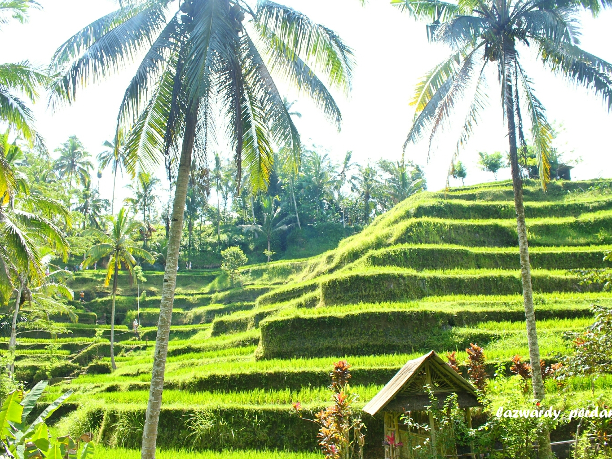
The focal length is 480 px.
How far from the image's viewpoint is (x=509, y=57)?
9.81 m

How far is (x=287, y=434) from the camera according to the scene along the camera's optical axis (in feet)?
39.8

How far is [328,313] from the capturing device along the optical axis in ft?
59.5

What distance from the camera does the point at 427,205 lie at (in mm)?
27403

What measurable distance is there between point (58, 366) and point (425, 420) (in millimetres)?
21596

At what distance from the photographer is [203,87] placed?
7466 mm

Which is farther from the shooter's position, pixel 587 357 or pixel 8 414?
pixel 587 357

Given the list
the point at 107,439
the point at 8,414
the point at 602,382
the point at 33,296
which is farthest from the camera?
the point at 33,296

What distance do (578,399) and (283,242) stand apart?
45845mm

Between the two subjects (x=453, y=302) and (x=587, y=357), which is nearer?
(x=587, y=357)

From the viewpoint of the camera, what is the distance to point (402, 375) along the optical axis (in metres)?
8.99

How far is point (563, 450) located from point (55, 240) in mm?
16815

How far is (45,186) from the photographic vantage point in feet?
81.1

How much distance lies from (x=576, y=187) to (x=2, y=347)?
38093mm

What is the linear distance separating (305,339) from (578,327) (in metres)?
9.18

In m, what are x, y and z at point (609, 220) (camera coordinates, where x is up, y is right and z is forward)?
(0.50, 16.59, 25.57)

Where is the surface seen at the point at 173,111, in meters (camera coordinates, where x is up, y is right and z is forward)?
(1.97, -2.22, 8.08)

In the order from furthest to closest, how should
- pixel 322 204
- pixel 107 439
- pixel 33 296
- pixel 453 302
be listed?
pixel 322 204, pixel 33 296, pixel 453 302, pixel 107 439

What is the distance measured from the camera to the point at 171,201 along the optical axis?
57233 millimetres

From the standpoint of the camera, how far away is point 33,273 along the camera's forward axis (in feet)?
50.2

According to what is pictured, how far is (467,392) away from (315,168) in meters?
48.5

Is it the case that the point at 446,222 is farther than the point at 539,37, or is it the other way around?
the point at 446,222

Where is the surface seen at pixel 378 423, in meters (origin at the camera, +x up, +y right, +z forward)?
(-4.73, 1.78, 11.55)
